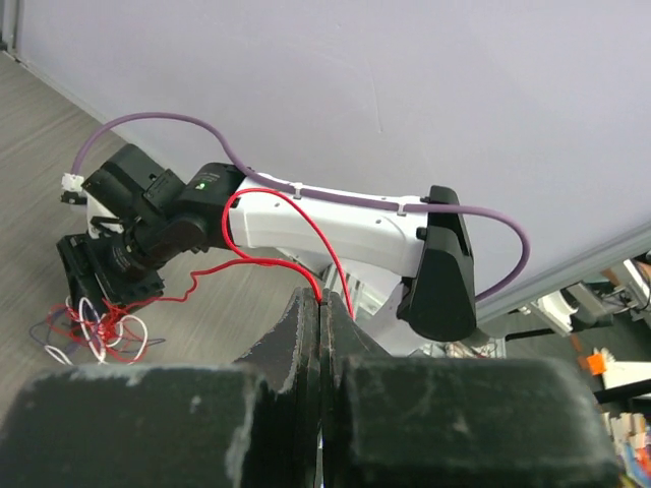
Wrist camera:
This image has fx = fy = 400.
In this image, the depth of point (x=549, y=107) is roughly 559 millimetres.
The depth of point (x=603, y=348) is 3414 millimetres.
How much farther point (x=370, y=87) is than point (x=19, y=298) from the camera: 104 millimetres.
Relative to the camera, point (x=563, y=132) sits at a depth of 578 millimetres.
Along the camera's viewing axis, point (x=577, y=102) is 547 millimetres out.
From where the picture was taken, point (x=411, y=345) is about 436 millimetres away.
